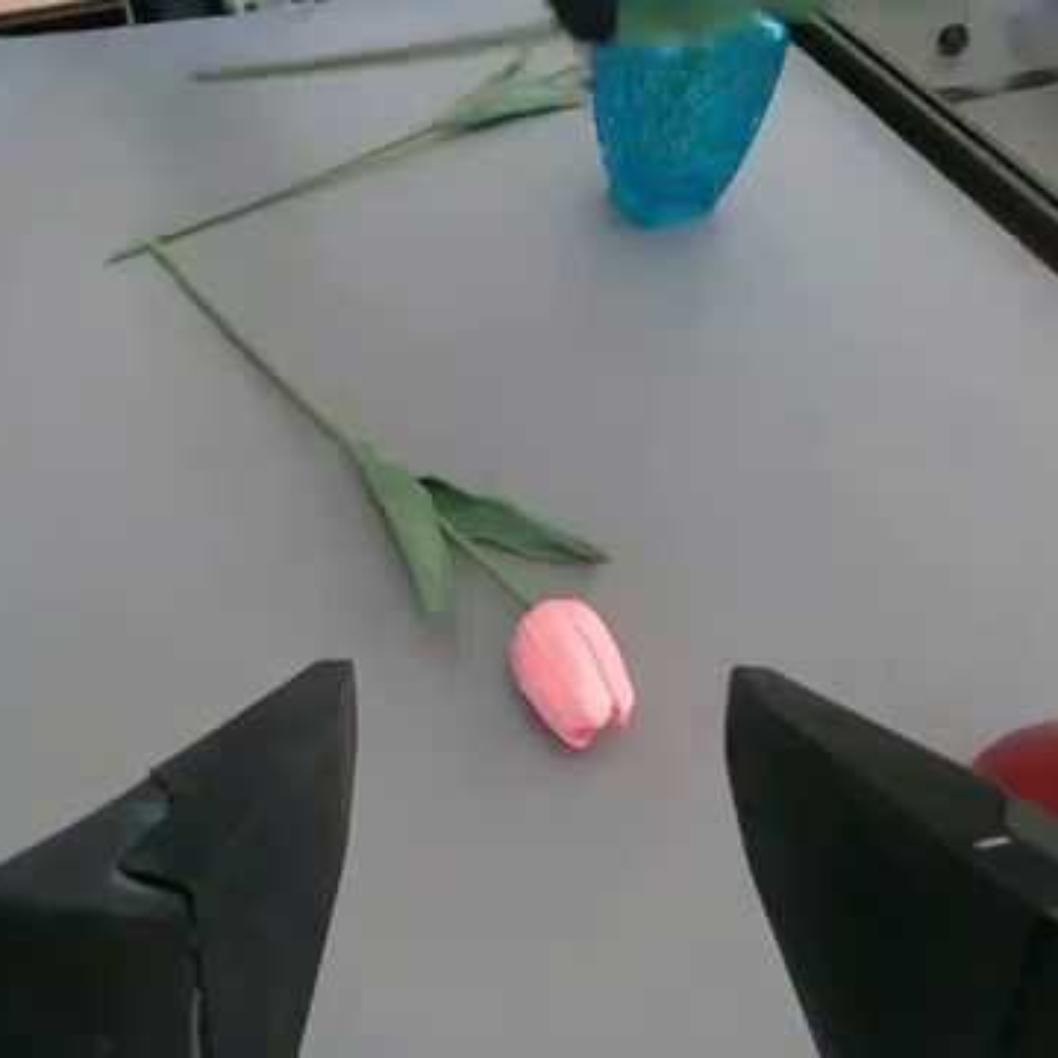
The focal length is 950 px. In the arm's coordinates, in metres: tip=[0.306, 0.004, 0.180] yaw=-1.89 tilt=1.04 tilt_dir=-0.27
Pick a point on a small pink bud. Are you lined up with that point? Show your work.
Small pink bud: pixel (562, 650)
Going straight down, the gripper lands at: (557, 1041)
Offset right in the picture ~ 0.009 m
Offset up in the picture ~ 0.104 m
Picture right, in the arm's axes = (cos(yaw), sin(yaw)) = (cos(-1.89), sin(-1.89)) = (-0.314, -0.949)
Picture up, in the arm's axes = (-sin(yaw), cos(yaw)) = (0.949, -0.314)
Move = offset right * picture right + offset up * picture up = 0.009 * (-0.314, -0.949) + 0.104 * (0.949, -0.314) = (0.096, -0.041) m
Target = tip + move = (0.306, 0.004) + (0.096, -0.041) = (0.402, -0.037) m
Distance to move = sqrt(0.096**2 + (-0.041)**2) = 0.104 m
Lined up (within 0.02 m)? 0.104 >= 0.02, so no
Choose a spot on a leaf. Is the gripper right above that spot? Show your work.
Leaf: pixel (486, 515)
Going straight down, the gripper lands at: (557, 1041)
Offset right in the picture ~ -0.016 m
Offset up in the picture ~ 0.175 m
Picture right, in the arm's axes = (cos(yaw), sin(yaw)) = (cos(-1.89), sin(-1.89)) = (-0.314, -0.949)
Picture up, in the arm's axes = (-sin(yaw), cos(yaw)) = (0.949, -0.314)
Move = offset right * picture right + offset up * picture up = -0.016 * (-0.314, -0.949) + 0.175 * (0.949, -0.314) = (0.171, -0.040) m
Target = tip + move = (0.306, 0.004) + (0.171, -0.040) = (0.477, -0.036) m
Distance to move = sqrt(0.171**2 + (-0.040)**2) = 0.176 m
Lined up (within 0.02 m)? 0.176 >= 0.02, so no
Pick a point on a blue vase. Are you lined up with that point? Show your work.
Blue vase: pixel (680, 92)
Going straight down, the gripper lands at: (557, 1041)
Offset right in the picture ~ 0.076 m
Offset up in the picture ~ 0.345 m
Picture right, in the arm's axes = (cos(yaw), sin(yaw)) = (cos(-1.89), sin(-1.89)) = (-0.314, -0.949)
Picture up, in the arm's axes = (-sin(yaw), cos(yaw)) = (0.949, -0.314)
Move = offset right * picture right + offset up * picture up = 0.076 * (-0.314, -0.949) + 0.345 * (0.949, -0.314) = (0.304, -0.180) m
Target = tip + move = (0.306, 0.004) + (0.304, -0.180) = (0.610, -0.176) m
Distance to move = sqrt(0.304**2 + (-0.180)**2) = 0.353 m
Lined up (within 0.02 m)? 0.353 >= 0.02, so no
